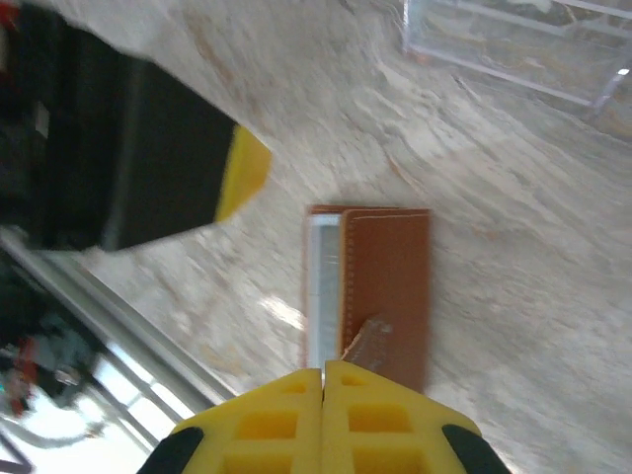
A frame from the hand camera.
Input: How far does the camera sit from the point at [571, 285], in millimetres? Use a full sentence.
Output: In this image, the depth of the point at [571, 285] is roughly 189 mm.
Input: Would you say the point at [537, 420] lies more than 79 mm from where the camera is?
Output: yep
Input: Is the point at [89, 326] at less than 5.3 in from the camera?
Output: nope
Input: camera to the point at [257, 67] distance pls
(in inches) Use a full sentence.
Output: Looking through the camera, the point at [257, 67] is about 10.2 in away.
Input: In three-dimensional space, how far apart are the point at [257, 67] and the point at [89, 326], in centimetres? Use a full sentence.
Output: The point at [257, 67] and the point at [89, 326] sit about 25.0 cm from each other.
